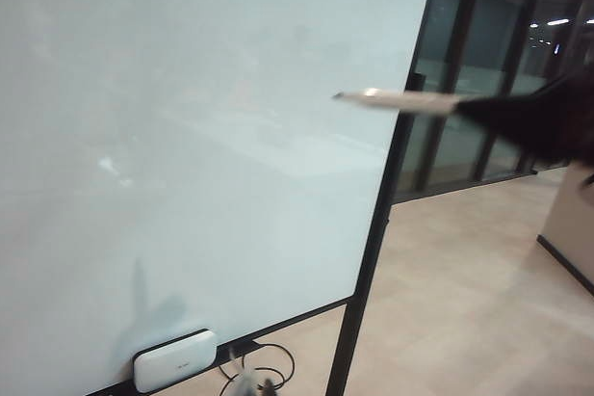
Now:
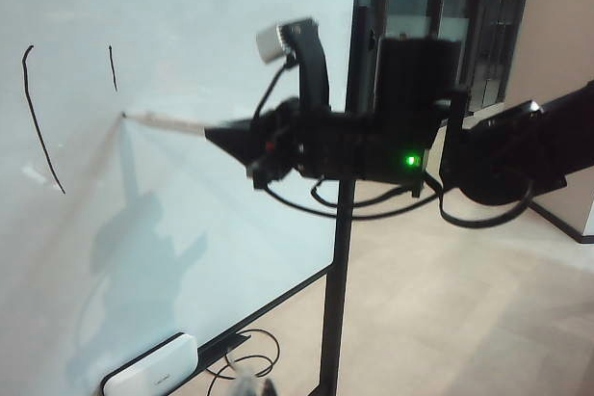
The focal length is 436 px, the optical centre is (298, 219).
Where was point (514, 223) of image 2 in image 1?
[556, 292]
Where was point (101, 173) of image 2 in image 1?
[168, 186]
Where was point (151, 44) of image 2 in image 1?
[227, 91]
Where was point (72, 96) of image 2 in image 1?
[159, 125]
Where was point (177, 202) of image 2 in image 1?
[223, 218]
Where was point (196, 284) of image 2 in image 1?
[226, 290]
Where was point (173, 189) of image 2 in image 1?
[222, 207]
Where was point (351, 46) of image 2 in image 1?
hidden
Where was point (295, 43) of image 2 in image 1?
moved
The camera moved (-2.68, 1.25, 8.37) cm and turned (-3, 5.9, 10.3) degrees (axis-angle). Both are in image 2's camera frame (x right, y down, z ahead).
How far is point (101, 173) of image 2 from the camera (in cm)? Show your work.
Same point in image 1: (168, 186)
Lens distortion: small
Without the rotation = (168, 186) rotated by (3, -5.9, -10.3) degrees = (111, 190)
Shift in y = 190 - 173 = 17 px
Pixels from centre = 190 - 219 = -29 px
Depth = (focal length * move down - pixels from centre * move ahead) / shift = (436 * 1.25 - (-29) * 8.37) / 17 = (545 - (-242.73)) / 17 = 787.73 / 17 = 46.3 cm
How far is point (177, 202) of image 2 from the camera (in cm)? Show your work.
Same point in image 1: (223, 218)
Lens distortion: small
Without the rotation = (223, 218) rotated by (3, -5.9, -10.3) degrees = (175, 213)
Shift in y = 213 - 202 = 11 px
Pixels from centre = 213 - 219 = -6 px
Depth = (focal length * move down - pixels from centre * move ahead) / shift = (436 * 1.25 - (-6) * 8.37) / 11 = (545 - (-50.22)) / 11 = 595.22 / 11 = 54.1 cm
